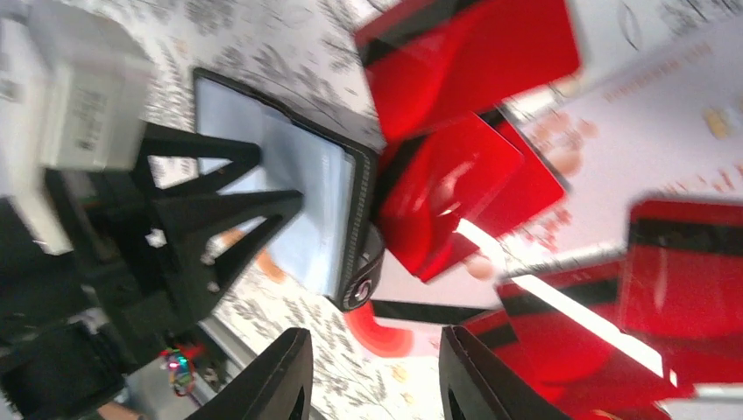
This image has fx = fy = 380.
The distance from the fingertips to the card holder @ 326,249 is 12.5 cm.
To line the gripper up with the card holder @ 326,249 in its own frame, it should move 3.2 cm left and 4.0 cm down.
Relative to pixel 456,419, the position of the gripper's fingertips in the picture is higher.
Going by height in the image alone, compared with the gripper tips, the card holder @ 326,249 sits higher.
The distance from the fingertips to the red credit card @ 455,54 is 11.3 cm.
